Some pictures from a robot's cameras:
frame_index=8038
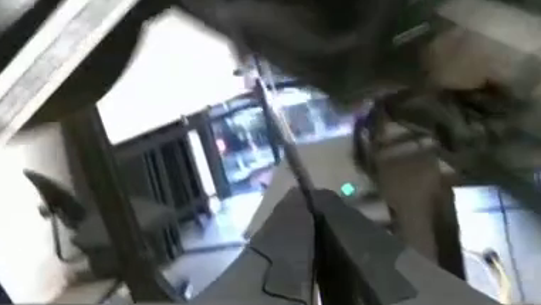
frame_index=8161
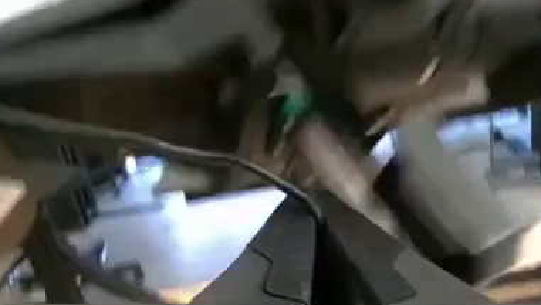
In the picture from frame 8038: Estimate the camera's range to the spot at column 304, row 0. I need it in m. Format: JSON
{"result_m": 0.11}

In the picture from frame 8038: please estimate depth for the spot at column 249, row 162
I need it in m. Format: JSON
{"result_m": 3.54}

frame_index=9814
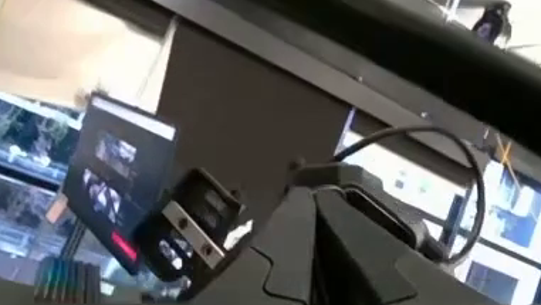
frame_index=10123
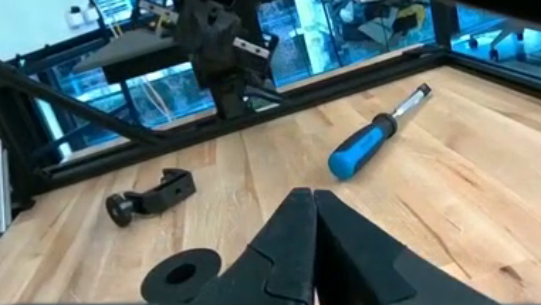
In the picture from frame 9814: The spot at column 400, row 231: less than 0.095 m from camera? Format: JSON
{"result": false}

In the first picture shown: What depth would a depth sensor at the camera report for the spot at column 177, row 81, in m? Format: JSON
{"result_m": 2.88}

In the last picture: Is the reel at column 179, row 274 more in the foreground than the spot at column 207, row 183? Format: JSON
{"result": true}

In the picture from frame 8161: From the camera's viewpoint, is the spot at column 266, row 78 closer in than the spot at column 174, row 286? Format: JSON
{"result": true}

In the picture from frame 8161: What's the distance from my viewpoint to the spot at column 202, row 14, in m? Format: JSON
{"result_m": 0.10}

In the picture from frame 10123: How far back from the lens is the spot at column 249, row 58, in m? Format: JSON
{"result_m": 0.60}

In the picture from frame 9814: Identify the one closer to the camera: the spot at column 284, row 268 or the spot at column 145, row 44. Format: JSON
{"result": "spot at column 284, row 268"}

